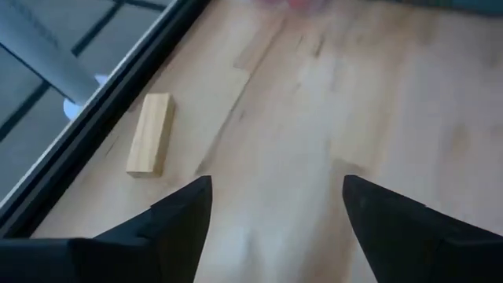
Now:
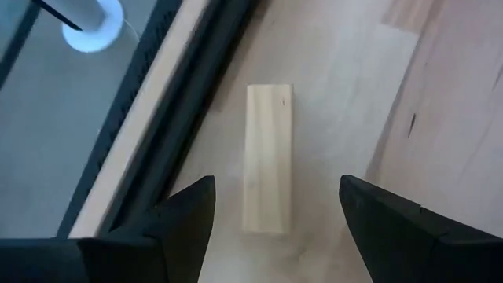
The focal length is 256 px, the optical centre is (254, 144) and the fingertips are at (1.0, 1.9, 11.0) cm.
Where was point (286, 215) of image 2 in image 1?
[153, 160]
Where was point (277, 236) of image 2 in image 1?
[152, 180]
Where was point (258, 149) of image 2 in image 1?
[143, 126]
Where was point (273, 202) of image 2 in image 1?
[147, 153]
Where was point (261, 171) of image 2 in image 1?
[143, 137]
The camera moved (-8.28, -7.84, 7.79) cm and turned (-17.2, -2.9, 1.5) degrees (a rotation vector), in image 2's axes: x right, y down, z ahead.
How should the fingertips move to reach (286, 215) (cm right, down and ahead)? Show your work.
Match in image 1: (153, 160)
Lens distortion: small
With the camera's turn undone = (153, 160) rotated by (17.2, 2.9, -1.5) degrees = (165, 85)
Parallax in y = 85 - 215 = -130 px
Pixels from centre = 85 - 144 = -59 px
Depth = (focal length * move down - pixels from centre * move ahead) / parallax = (256 * (-7.84) - (-59) * 7.79) / (-130) = (-2007.04 - (-459.61)) / (-130) = -1547.43 / (-130) = 11.9 cm
Right of the camera = (x - centre x) * depth / focal length = (286 - 254) * 11.9 / 256 = 1.5 cm
Down from the camera = (y - centre y) * depth / focal length = (215 - 144) * 11.9 / 256 = 3.3 cm
From the fingertips = (right, down, depth) - fingertips = (1.5, 3.3, 11.9) - (1.0, 1.9, 11.0) = (0.5, 1.4, 0.9) cm
Between the fingers? maybe
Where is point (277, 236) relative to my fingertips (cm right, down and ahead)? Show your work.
Match in image 1: (152, 180)
Lens distortion: small
With the camera's turn undone = (152, 180) rotated by (17.2, 2.9, -1.5) degrees = (167, 105)
Parallax in y = 105 - 236 = -131 px
Pixels from centre = 105 - 144 = -39 px
Depth = (focal length * move down - pixels from centre * move ahead) / parallax = (256 * (-7.84) - (-39) * 7.79) / (-131) = (-2007.04 - (-303.81)) / (-131) = -1703.23 / (-131) = 13.0 cm
Right of the camera = (x - centre x) * depth / focal length = (277 - 254) * 13.0 / 256 = 1.2 cm
Down from the camera = (y - centre y) * depth / focal length = (236 - 144) * 13.0 / 256 = 4.7 cm
From the fingertips = (right, down, depth) - fingertips = (1.2, 4.7, 13.0) - (1.0, 1.9, 11.0) = (0.2, 2.8, 2.0) cm
Between the fingers? no
